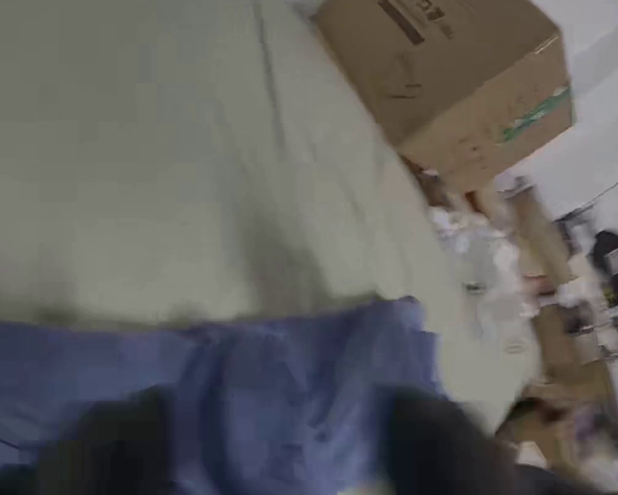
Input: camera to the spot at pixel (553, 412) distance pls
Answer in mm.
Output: 1028 mm
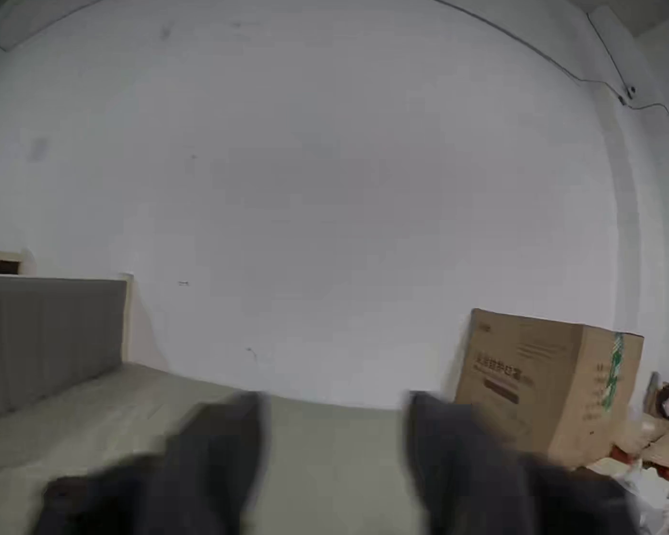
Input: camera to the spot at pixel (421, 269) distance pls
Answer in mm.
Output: 1118 mm
